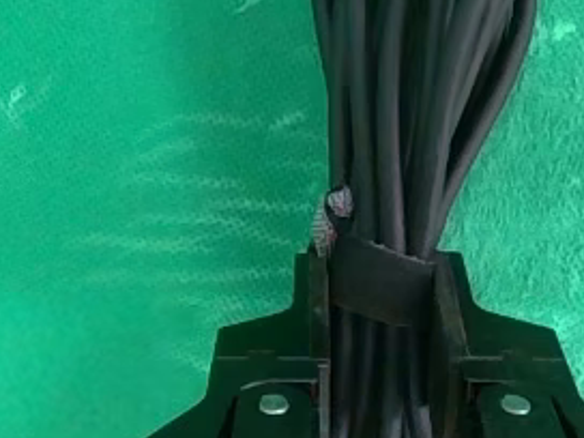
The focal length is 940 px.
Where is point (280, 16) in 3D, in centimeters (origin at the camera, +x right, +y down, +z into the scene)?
(-0.2, -3.8, 17.7)

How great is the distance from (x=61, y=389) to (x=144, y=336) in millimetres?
22

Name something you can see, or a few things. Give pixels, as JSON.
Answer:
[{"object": "data cable", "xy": [415, 22]}]

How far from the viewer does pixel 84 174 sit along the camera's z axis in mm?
186

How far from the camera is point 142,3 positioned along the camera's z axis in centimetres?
17.9

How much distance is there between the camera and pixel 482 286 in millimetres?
180

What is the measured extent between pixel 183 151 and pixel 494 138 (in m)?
0.060

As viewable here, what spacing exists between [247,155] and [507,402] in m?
0.081

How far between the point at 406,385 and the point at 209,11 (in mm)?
79

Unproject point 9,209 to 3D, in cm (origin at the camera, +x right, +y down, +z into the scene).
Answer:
(-5.6, -0.2, 18.8)

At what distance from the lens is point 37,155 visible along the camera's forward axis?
186 mm

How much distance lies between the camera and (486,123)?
0.156 metres

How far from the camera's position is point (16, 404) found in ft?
0.637

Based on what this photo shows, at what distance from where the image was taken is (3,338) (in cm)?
19.3

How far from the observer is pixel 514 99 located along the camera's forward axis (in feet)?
0.573
